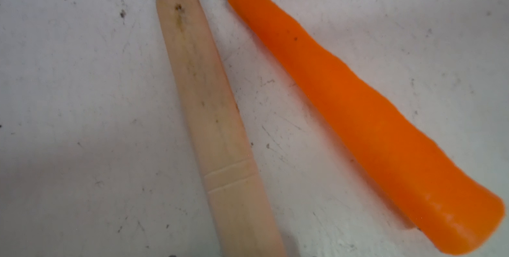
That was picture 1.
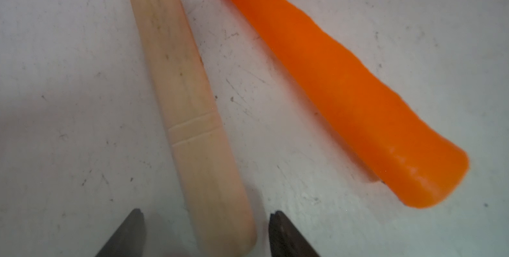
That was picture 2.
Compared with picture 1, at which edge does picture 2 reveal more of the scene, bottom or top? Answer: bottom
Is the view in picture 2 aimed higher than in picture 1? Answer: no
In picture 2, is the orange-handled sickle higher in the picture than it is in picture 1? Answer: yes
